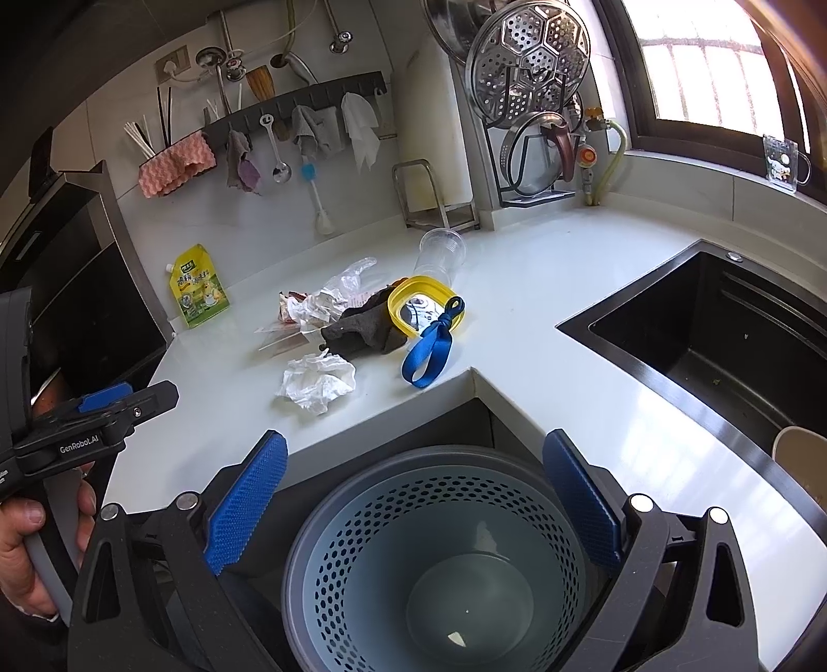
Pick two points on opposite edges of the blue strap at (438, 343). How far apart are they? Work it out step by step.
Physical size ≈ 3.0 cm
Edges: (422, 332), (451, 351)
Size in the image = √((451 - 422)² + (351 - 332)²) = 35 px
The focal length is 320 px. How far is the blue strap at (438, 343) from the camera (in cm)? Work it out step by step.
Distance from the camera = focal length · physical size / size in the image = 320 · 3.0 / 35 = 27.4 cm
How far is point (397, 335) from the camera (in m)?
0.32
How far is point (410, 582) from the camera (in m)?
0.38
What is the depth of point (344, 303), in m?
0.36
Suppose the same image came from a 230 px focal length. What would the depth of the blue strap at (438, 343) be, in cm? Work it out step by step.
Distance from the camera = focal length · physical size / size in the image = 230 · 3.0 / 35 = 19.7 cm
